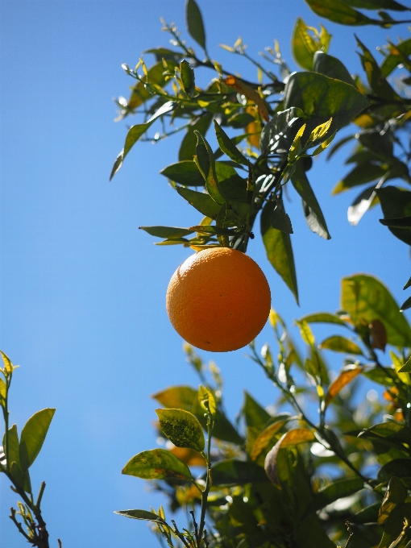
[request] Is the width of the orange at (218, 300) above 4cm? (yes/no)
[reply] yes
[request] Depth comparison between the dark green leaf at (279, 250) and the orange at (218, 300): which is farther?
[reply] the dark green leaf
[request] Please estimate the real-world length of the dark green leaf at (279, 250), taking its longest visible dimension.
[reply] 8.5cm
